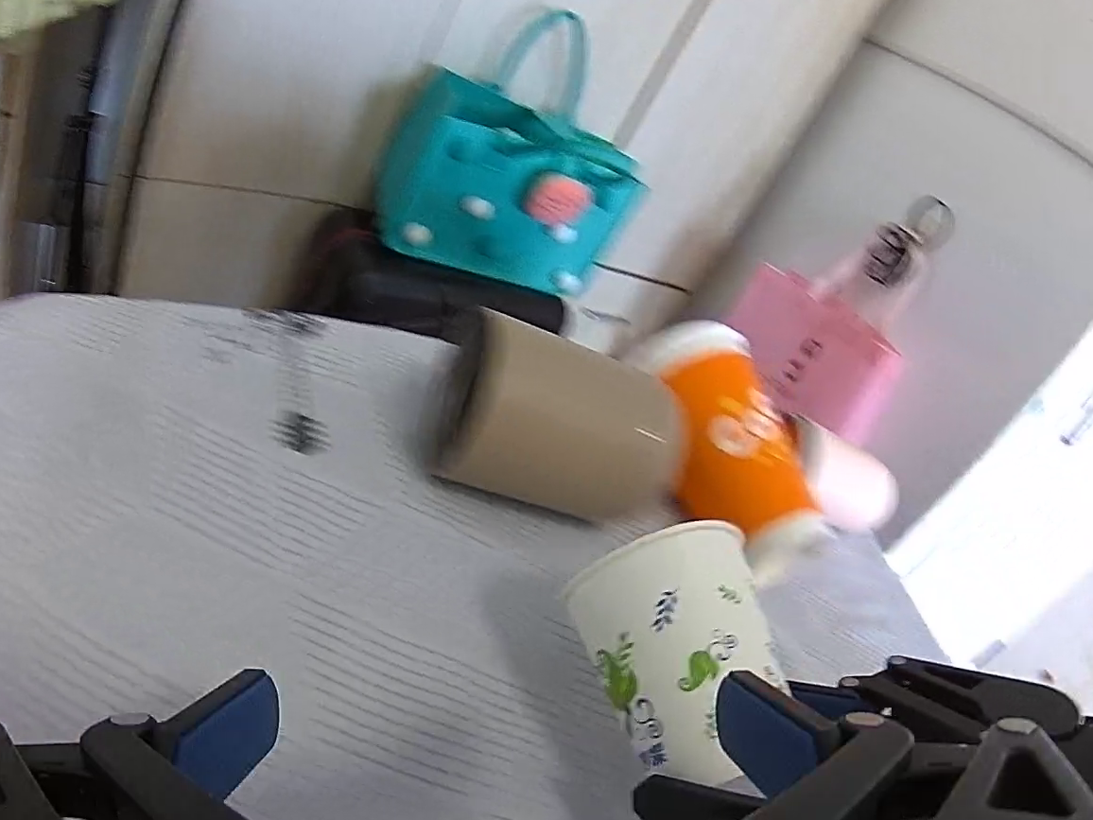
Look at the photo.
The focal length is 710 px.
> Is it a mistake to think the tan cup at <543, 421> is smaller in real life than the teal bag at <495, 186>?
no
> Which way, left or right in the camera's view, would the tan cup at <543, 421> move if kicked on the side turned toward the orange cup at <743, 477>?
left
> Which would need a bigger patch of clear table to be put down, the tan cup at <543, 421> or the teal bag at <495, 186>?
the teal bag
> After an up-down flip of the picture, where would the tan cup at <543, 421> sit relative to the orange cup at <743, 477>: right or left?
left
